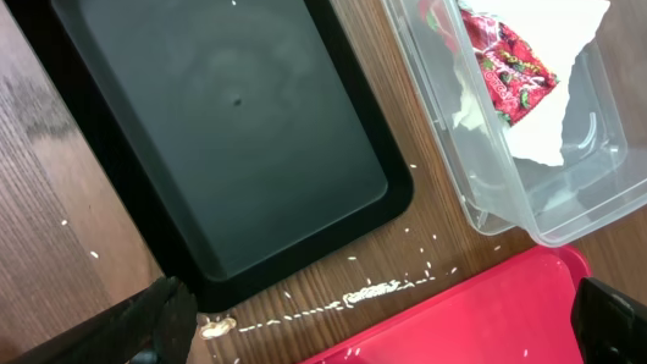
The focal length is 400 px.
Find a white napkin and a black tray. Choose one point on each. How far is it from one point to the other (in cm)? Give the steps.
White napkin: pixel (527, 0), depth ≈ 33.3 cm
Black tray: pixel (210, 83), depth ≈ 30.5 cm
Difference in the image plane ≈ 26.7 cm
Depth difference = 33.3 - 30.5 = 2.8 cm
Total distance = √(difference in the image plane² + depth difference²) = √(26.7² + 2.8²) = 26.8 cm
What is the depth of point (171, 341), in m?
0.086
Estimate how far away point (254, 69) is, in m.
0.313
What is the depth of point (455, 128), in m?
0.350
